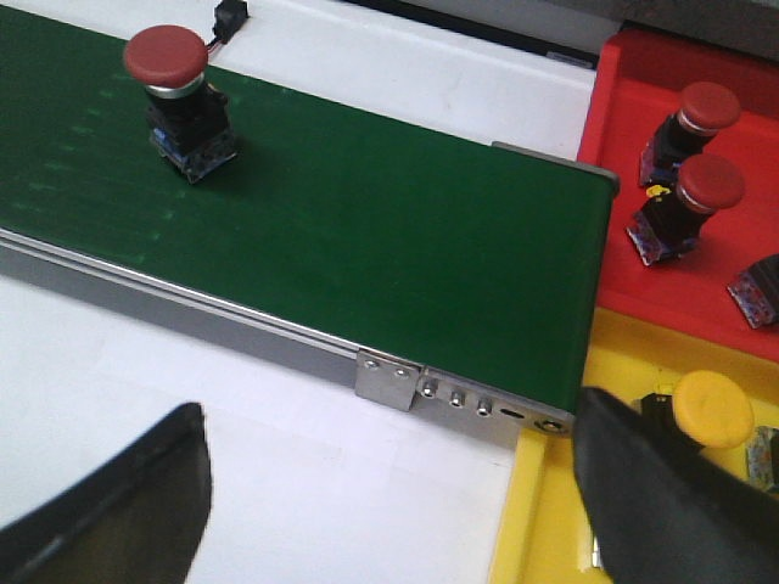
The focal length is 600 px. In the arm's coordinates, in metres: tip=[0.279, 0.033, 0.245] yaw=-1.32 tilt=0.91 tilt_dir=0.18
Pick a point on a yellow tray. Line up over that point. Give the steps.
Yellow tray: at (639, 358)
Going straight down, the gripper lands at: (362, 574)
Gap right in the picture ≈ 0.170 m
Gap up in the picture ≈ 0.119 m
Picture right, in the arm's axes = (cos(yaw), sin(yaw)) = (cos(-1.32), sin(-1.32)) = (0.248, -0.969)
Picture up, in the arm's axes = (-sin(yaw), cos(yaw)) = (0.969, 0.248)
Move = gap right × picture right + gap up × picture up = 0.170 × (0.248, -0.969) + 0.119 × (0.969, 0.248) = (0.157, -0.135) m
Goal = tip + move = (0.279, 0.033) + (0.157, -0.135) = (0.436, -0.102) m
Distance to move = √(0.157² + (-0.135)²) = 0.207 m
Already lined up (within 0.02 m)? 0.207 ≥ 0.02, so no
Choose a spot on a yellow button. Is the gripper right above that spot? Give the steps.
Yellow button: at (712, 410)
Going straight down, the gripper lands at: (362, 574)
Gap right in the picture ≈ 0.162 m
Gap up in the picture ≈ 0.062 m
Picture right, in the arm's axes = (cos(yaw), sin(yaw)) = (cos(-1.32), sin(-1.32)) = (0.248, -0.969)
Picture up, in the arm's axes = (-sin(yaw), cos(yaw)) = (0.969, 0.248)
Move = gap right × picture right + gap up × picture up = 0.162 × (0.248, -0.969) + 0.062 × (0.969, 0.248) = (0.100, -0.142) m
Goal = tip + move = (0.279, 0.033) + (0.100, -0.142) = (0.379, -0.109) m
Distance to move = √(0.100² + (-0.142)²) = 0.174 m
Lined up (within 0.02 m)? 0.174 ≥ 0.02, so no
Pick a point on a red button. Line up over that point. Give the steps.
Red button: at (166, 55)
Going straight down, the gripper lands at: (362, 574)
Gap right in the picture ≈ -0.098 m
Gap up in the picture ≈ 0.206 m
Picture right, in the arm's axes = (cos(yaw), sin(yaw)) = (cos(-1.32), sin(-1.32)) = (0.248, -0.969)
Picture up, in the arm's axes = (-sin(yaw), cos(yaw)) = (0.969, 0.248)
Move = gap right × picture right + gap up × picture up = -0.098 × (0.248, -0.969) + 0.206 × (0.969, 0.248) = (0.175, 0.146) m
Goal = tip + move = (0.279, 0.033) + (0.175, 0.146) = (0.454, 0.179) m
Distance to move = √(0.175² + 0.146²) = 0.228 m
Already lined up (within 0.02 m)? 0.228 ≥ 0.02, so no
